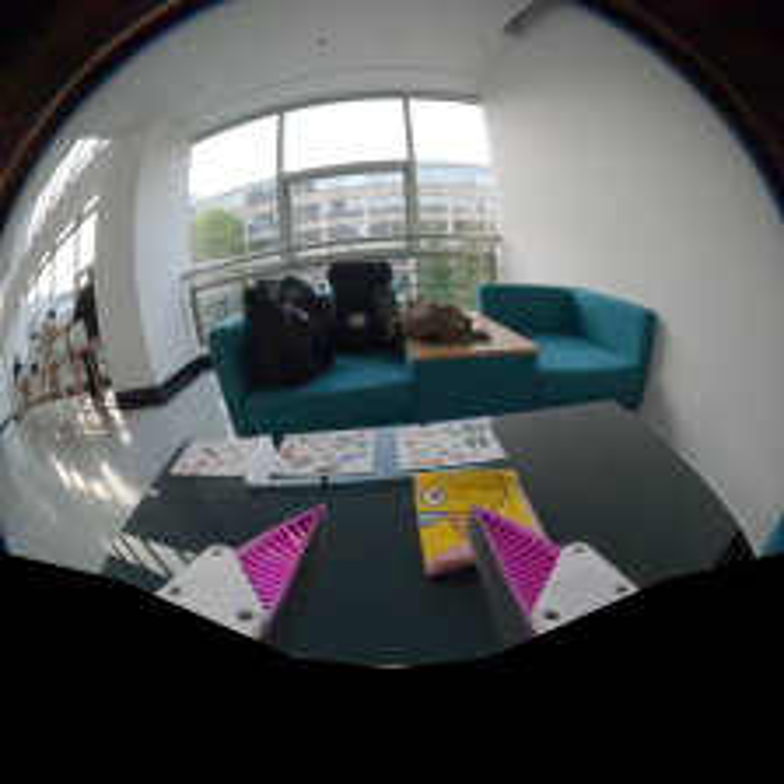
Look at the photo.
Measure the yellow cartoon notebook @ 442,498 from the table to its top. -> Roughly 3.8 centimetres.
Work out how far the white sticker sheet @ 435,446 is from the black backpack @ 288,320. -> Roughly 66.0 centimetres.
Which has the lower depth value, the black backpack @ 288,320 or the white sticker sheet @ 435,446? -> The white sticker sheet.
